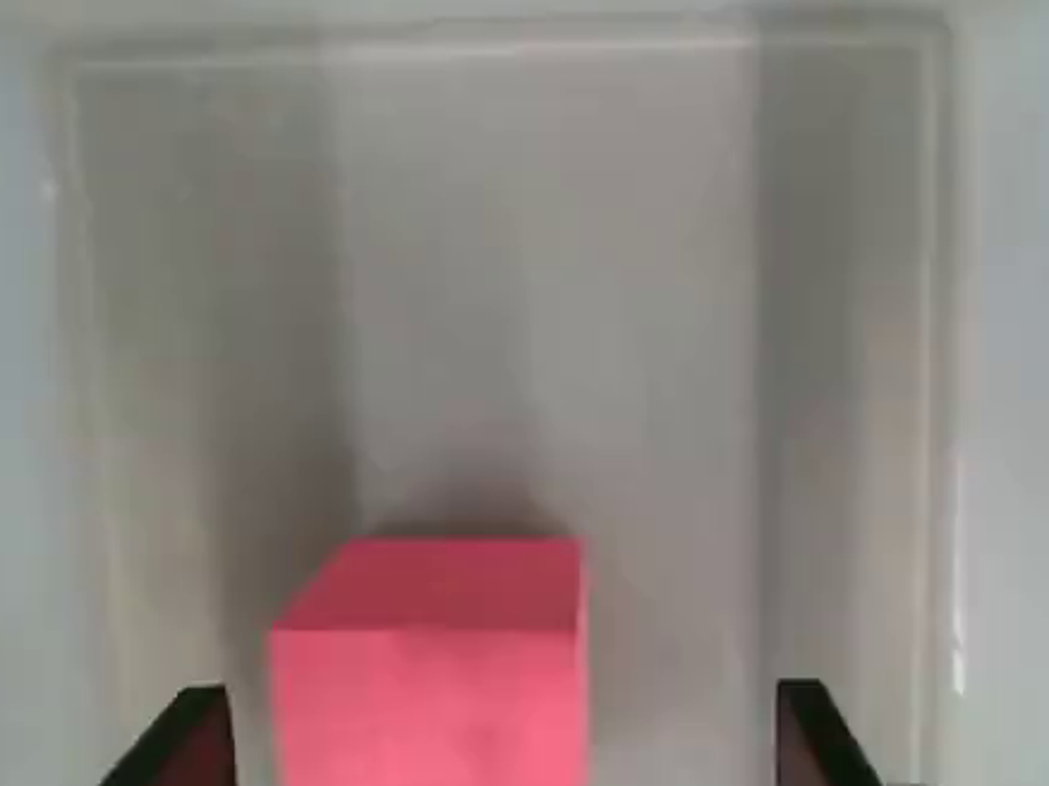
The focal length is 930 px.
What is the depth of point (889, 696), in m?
0.23
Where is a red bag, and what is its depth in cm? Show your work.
Pixel: (434, 717)
Edge pixels: (276, 726), (585, 726)
Size in the image = 585 - 276 = 309 px
Actual size ≈ 5.8 cm
Distance = focal length × actual size / size in the image = 930 × 5.8 / 309 = 17.5 cm
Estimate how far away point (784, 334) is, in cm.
22.4
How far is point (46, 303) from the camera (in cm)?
22.6
